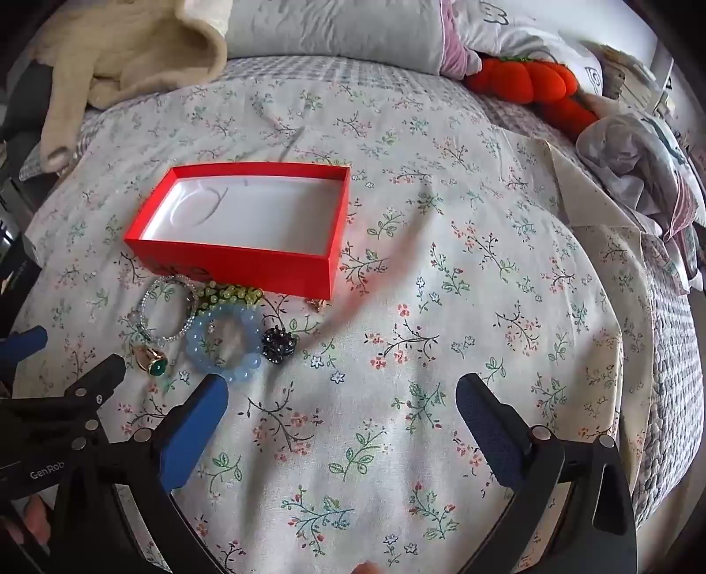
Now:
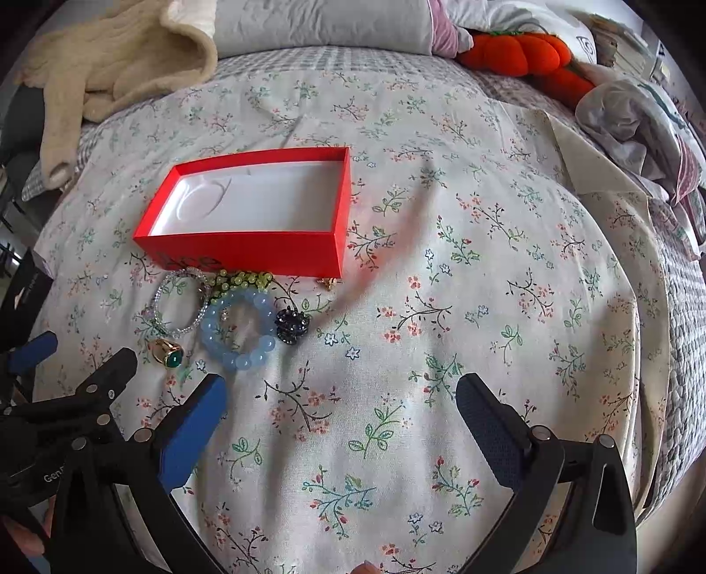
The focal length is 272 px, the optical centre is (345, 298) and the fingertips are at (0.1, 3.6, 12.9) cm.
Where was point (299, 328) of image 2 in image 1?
[285, 349]
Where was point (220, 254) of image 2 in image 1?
[211, 265]
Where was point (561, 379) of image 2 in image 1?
[542, 411]
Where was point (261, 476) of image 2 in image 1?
[240, 491]
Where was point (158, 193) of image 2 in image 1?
[153, 193]
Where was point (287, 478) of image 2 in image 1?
[266, 496]
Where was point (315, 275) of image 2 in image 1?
[305, 295]
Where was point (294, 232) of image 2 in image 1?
[287, 253]
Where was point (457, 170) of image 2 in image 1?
[455, 196]
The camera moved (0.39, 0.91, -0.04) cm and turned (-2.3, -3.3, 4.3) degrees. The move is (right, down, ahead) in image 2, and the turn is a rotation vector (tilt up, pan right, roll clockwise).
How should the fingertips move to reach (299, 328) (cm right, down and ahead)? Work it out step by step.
Same point in image 1: (285, 349)
Lens distortion: small
With the camera's turn undone = (285, 349) rotated by (2.3, 3.3, -4.3) degrees = (305, 341)
Disparity in y = 341 − 328 = 13 px
Pixels from centre = 341 − 298 = 43 px
Depth = (focal length × move down − pixels from centre × move ahead) / disparity = (272 × 0.91 − 43 × (-0.04)) / 13 = (247.52 − (-1.72)) / 13 = 249.24 / 13 = 19.2 cm
Right of the camera = (x − centre x) × depth / focal length = (299 − 345) × 19.2 / 272 = -3.2 cm
Down from the camera = (y − centre y) × depth / focal length = (328 − 298) × 19.2 / 272 = 2.1 cm
Offset = (right, down, depth) − fingertips = (-3.2, 2.1, 19.2) − (0.1, 3.6, 12.9) = (-3.3, -1.5, 6.3) cm
If I closed now, would that point be between the fingertips? no
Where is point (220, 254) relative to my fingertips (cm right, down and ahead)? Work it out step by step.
Same point in image 1: (211, 265)
Lens distortion: too large to triangulate
Depth ≈ 19.3 cm
Right of the camera ≈ -9.7 cm
Down from the camera ≈ -3.5 cm
Offset = (right, down, depth) − fingertips = (-9.7, -3.5, 19.3) − (0.1, 3.6, 12.9) = (-9.8, -7.1, 6.4) cm
If I closed now, would that point be between the fingertips? no
